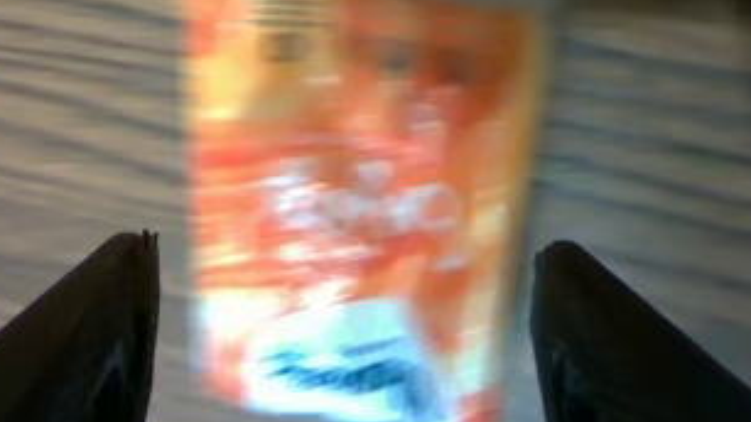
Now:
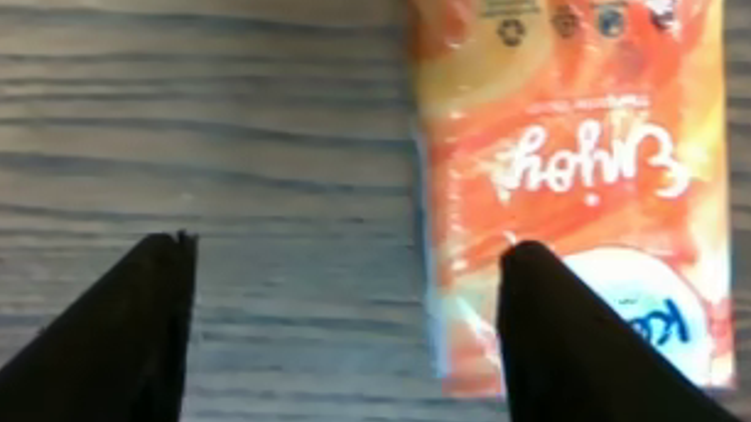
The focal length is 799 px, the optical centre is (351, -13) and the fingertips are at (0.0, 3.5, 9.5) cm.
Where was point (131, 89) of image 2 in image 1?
[6, 55]
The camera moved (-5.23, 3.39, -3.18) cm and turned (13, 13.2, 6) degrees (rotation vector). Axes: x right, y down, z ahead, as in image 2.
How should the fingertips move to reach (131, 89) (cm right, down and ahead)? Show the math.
Match in image 1: (6, 55)
Lens distortion: small
With the camera's turn undone = (6, 55) rotated by (-13, -13.2, -6) degrees = (-249, 325)
Shift in x = -249 - 131 = -380 px
Pixels from centre = -249 - 351 = -600 px
Depth = (focal length * move right - pixels from centre * move ahead) / shift = (799 * (-5.23) - (-600) * (-3.18)) / (-380) = (-4178.77 - 1908) / (-380) = -6086.77 / (-380) = 16.0 cm
Right of the camera = (x - centre x) * depth / focal length = (131 - 351) * 16.0 / 799 = -4.4 cm
Down from the camera = (y - centre y) * depth / focal length = (89 - (-13)) * 16.0 / 799 = 2.0 cm
From the fingertips = (right, down, depth) - fingertips = (-4.4, 2.0, 16.0) - (0.0, 3.5, 9.5) = (-4.4, -1.5, 6.5) cm
Is that point where the fingertips would close? no
